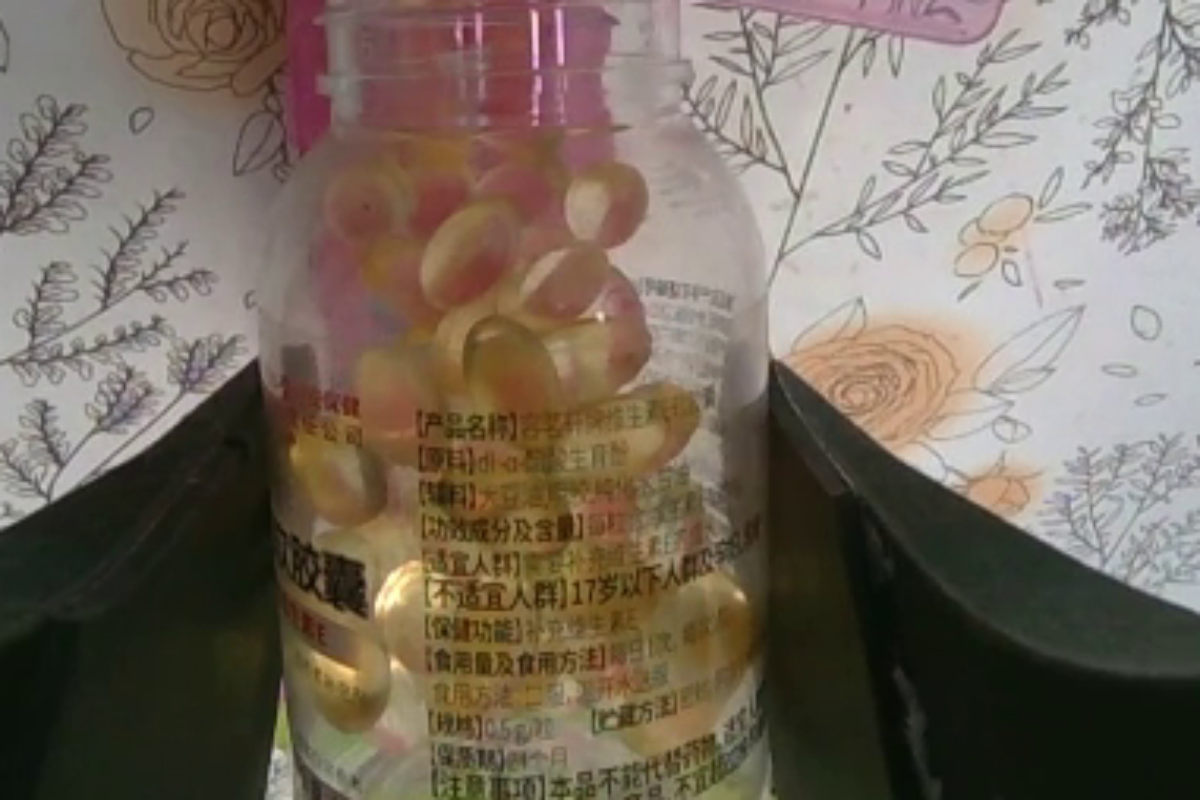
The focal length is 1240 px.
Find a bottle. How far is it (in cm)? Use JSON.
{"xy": [514, 325], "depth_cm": 10.5}
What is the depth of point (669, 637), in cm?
11.0
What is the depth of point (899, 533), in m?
0.09
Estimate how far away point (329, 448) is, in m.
0.11
